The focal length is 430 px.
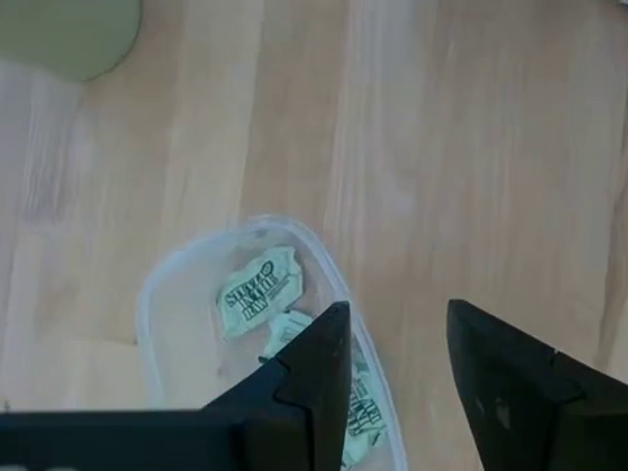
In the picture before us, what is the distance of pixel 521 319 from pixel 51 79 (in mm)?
298

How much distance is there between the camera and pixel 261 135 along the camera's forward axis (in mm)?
232

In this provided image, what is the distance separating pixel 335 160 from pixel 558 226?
0.11 m

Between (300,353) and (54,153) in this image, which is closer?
(300,353)

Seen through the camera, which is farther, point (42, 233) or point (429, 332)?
point (42, 233)

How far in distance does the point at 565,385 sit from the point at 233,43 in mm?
235

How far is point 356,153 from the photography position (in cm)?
21.8

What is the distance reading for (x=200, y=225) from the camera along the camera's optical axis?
0.24 metres

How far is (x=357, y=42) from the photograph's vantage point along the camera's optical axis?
22.0cm

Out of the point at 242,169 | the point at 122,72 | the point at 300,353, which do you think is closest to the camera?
the point at 300,353

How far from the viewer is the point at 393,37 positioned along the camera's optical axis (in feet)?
0.71

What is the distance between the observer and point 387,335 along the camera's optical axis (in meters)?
0.21

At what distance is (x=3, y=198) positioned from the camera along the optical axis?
275mm

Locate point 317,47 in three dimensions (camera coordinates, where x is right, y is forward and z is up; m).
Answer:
(0.002, 0.226, 0.100)

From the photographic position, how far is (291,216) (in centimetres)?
22.6

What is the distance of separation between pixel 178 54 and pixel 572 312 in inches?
9.78

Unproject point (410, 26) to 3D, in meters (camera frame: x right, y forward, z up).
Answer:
(0.050, 0.213, 0.107)
